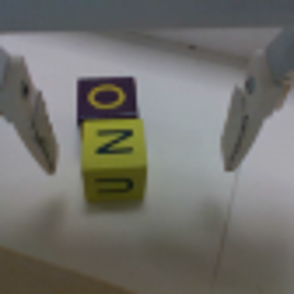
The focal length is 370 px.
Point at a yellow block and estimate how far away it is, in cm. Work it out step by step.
Location: (113, 152)
Edge pixels: (113, 120), (113, 197)
Size in pixels = 197 − 120 = 77 px
True size ≈ 4.3 cm
Distance = focal length × true size / size in pixels = 370 × 4.3 / 77 = 20.7 cm
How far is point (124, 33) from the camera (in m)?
0.304
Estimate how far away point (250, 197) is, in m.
0.219
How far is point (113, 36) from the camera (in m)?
0.301
